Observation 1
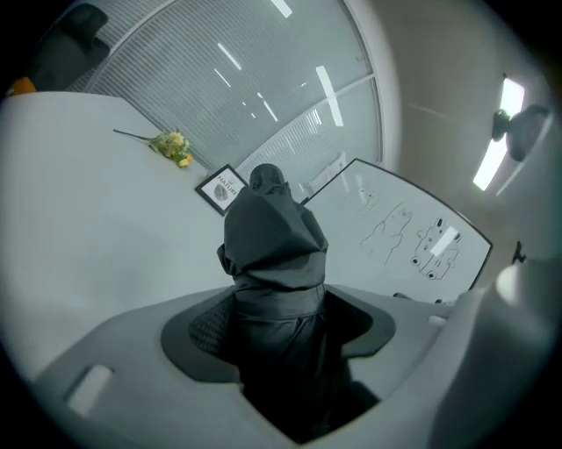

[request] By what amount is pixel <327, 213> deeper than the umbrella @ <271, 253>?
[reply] 33.7 in
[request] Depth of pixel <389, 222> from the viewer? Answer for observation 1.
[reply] 26.2 in
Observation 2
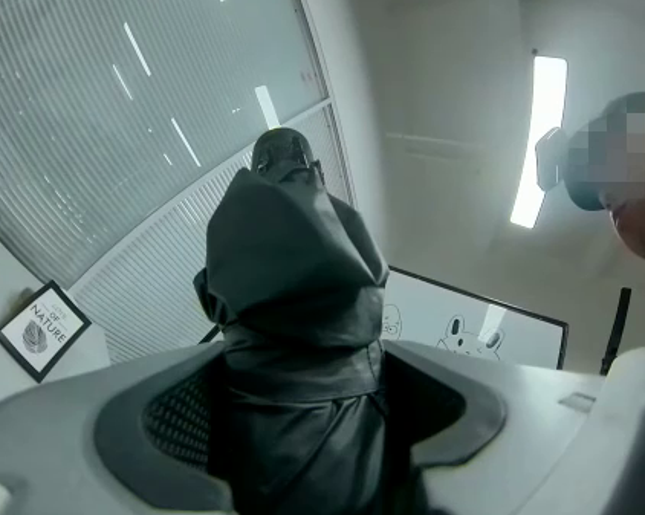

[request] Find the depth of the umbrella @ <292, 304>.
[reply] 3.7 in
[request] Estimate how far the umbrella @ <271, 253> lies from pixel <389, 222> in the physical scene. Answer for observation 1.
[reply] 34.5 in
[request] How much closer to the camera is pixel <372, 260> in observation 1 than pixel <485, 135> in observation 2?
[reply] 33.8 in
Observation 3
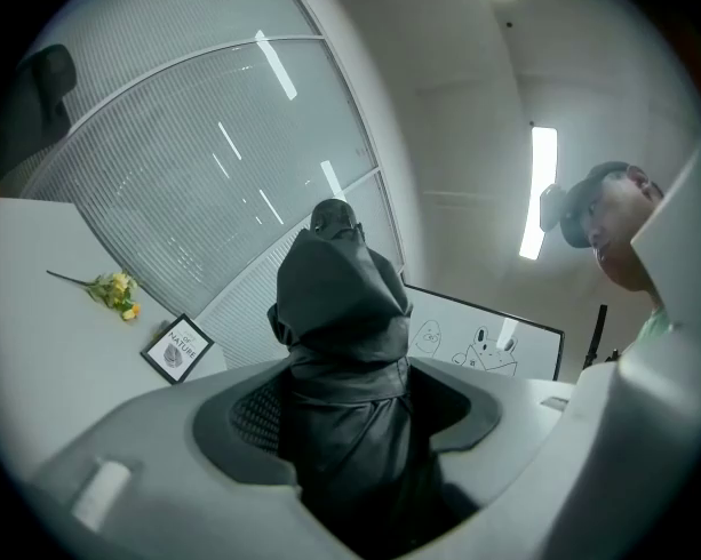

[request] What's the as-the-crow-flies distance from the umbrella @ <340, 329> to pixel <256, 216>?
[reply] 35.6 in
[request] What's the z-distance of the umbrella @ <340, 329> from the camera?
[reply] 3.6 in
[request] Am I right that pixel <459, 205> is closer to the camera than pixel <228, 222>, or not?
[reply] No
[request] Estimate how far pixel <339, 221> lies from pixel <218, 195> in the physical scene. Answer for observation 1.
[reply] 29.7 in
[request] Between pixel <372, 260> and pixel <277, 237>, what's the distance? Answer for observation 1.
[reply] 30.4 in
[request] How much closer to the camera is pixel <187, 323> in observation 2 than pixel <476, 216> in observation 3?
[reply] 25.6 in
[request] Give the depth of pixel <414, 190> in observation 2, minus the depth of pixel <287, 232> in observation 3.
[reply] 51.0 in
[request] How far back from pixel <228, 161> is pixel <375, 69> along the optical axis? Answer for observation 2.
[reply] 23.6 in
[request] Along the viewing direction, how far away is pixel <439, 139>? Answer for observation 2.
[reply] 68.4 in
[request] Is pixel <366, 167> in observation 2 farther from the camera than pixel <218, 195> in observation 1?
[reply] Yes
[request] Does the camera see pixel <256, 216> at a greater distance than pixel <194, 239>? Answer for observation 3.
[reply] Yes
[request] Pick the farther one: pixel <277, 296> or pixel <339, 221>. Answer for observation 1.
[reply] Pixel <339, 221>
